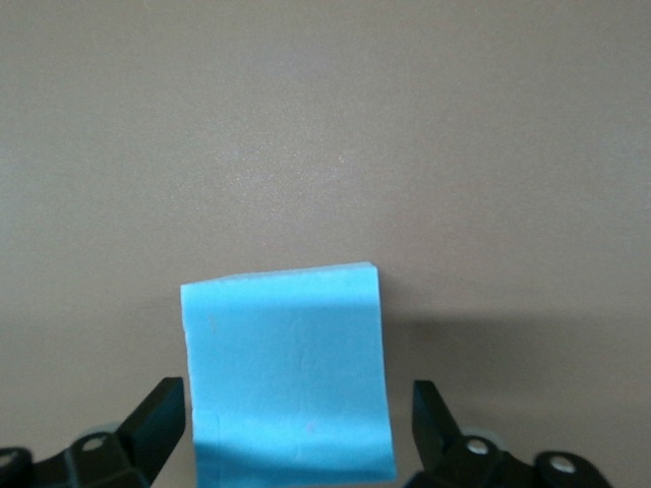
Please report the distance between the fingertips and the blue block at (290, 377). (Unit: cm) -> 5.4 centimeters
